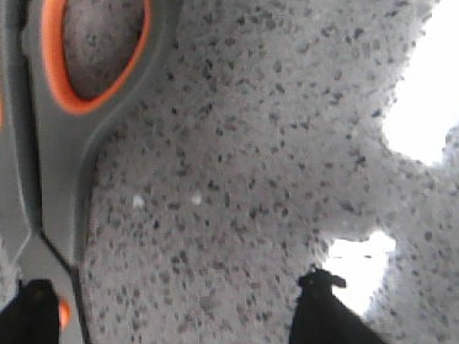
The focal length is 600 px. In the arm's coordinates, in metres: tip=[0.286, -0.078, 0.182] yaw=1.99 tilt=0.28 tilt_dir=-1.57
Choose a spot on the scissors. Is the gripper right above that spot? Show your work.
Scissors: at (35, 118)
Going straight down, the gripper lands at: (224, 224)
Error right in the picture ~ -0.054 m
Error up in the picture ~ 0.028 m
Picture right, in the arm's axes = (cos(yaw), sin(yaw)) = (cos(1.99), sin(1.99)) = (-0.407, 0.913)
Picture up, in the arm's axes = (-sin(yaw), cos(yaw)) = (-0.913, -0.407)
Move = error right * picture right + error up * picture up = -0.054 * (-0.407, 0.913) + 0.028 * (-0.913, -0.407) = (-0.004, -0.061) m
Goal = tip + move = (0.286, -0.078) + (-0.004, -0.061) = (0.282, -0.139) m
Distance to move = sqrt((-0.004)**2 + (-0.061)**2) = 0.061 m
Lined up (within 0.02 m)? 0.061 >= 0.02, so no
